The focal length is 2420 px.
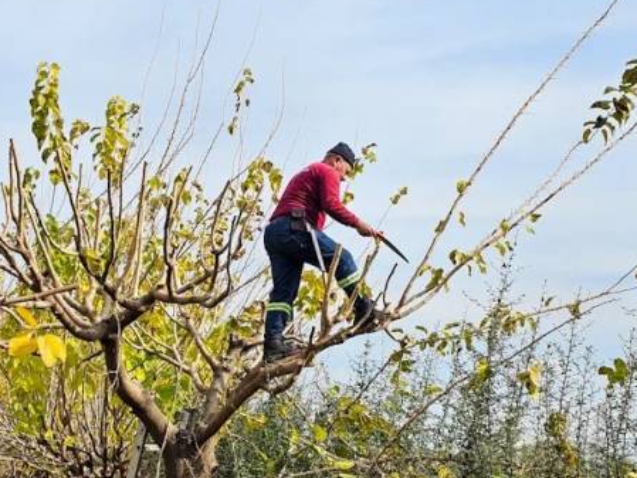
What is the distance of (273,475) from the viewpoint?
45.5 feet

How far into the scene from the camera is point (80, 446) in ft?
54.9

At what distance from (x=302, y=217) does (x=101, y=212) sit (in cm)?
324

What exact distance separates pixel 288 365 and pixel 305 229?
109 cm

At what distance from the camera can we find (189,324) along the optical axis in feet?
40.2

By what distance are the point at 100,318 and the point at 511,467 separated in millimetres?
3764

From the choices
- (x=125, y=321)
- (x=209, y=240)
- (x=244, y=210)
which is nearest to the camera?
(x=125, y=321)

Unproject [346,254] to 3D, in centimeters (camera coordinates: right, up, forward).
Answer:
(14, -7, 1162)

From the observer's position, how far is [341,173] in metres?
12.6

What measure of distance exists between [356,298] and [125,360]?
2234 mm

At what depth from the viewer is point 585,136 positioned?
1037cm

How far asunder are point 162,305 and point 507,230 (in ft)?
12.4

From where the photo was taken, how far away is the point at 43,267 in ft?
52.0

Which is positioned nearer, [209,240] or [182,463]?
[182,463]

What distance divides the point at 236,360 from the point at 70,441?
2832 mm

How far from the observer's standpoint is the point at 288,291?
1226 cm

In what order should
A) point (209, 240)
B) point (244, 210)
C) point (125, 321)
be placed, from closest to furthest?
point (125, 321)
point (244, 210)
point (209, 240)

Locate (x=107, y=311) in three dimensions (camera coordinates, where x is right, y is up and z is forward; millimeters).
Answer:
(-1270, -435, 14544)

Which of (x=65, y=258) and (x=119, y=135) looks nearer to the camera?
(x=119, y=135)

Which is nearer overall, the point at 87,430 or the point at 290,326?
the point at 290,326

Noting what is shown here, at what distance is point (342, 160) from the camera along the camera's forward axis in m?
12.7

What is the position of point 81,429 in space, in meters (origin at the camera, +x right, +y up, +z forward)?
(-1.62, -1.30, 16.54)

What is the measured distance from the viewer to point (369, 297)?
37.8ft
